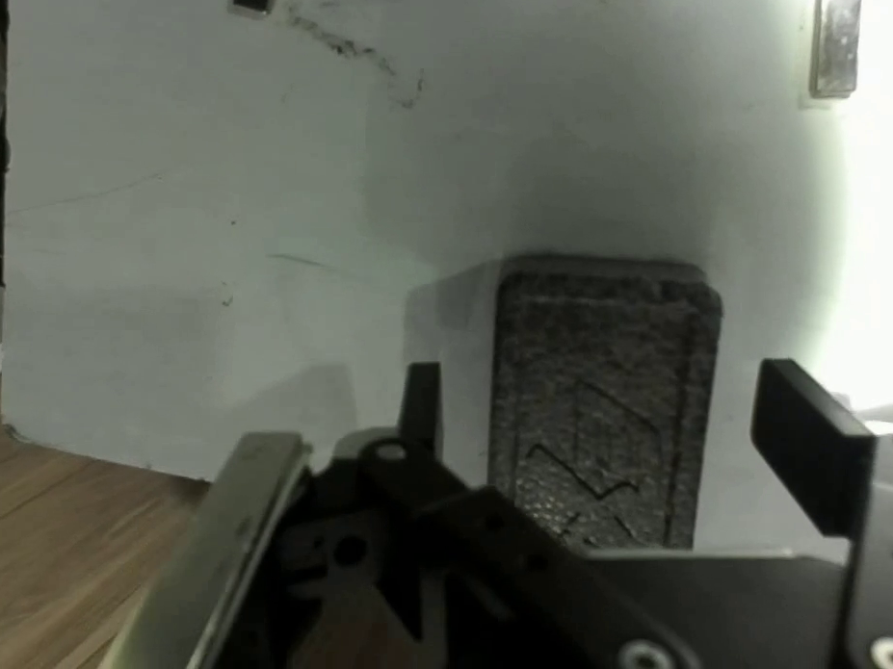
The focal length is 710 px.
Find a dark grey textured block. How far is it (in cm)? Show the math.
Location: (606, 323)
Opposite edges: (493, 397), (707, 411)
Span in the image = sqrt((707 - 493)**2 + (411 - 397)**2) = 214 px
True span ~ 4.8 cm
Distance from the camera = focal length * true span / span in the image = 710 * 4.8 / 214 = 15.9 cm
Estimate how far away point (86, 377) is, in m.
0.211
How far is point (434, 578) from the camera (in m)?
0.099
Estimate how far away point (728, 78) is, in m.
0.171
